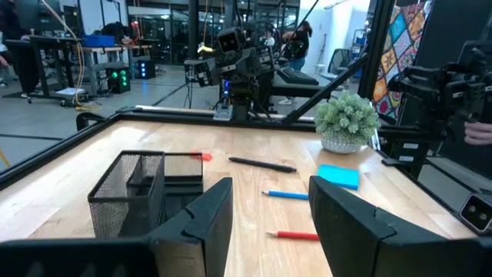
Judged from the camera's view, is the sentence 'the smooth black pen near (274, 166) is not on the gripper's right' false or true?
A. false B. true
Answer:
A.
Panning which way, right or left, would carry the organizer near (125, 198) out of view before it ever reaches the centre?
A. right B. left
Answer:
A.
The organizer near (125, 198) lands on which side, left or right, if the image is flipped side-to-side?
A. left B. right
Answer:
B.
